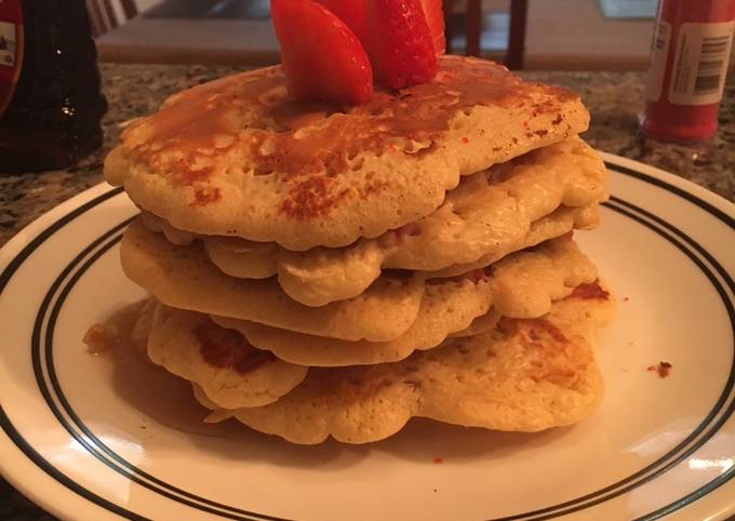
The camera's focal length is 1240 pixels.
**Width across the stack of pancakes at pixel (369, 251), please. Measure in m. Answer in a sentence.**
The stack of pancakes at pixel (369, 251) is roughly 0.135 meters across.

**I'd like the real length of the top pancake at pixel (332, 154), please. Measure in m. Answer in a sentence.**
From one end to the other, the top pancake at pixel (332, 154) is roughly 0.137 meters.

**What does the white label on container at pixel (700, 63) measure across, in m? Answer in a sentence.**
The white label on container at pixel (700, 63) measures 0.022 meters across.

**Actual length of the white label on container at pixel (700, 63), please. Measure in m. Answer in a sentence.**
Judging from the image, the white label on container at pixel (700, 63) is about 0.036 meters long.

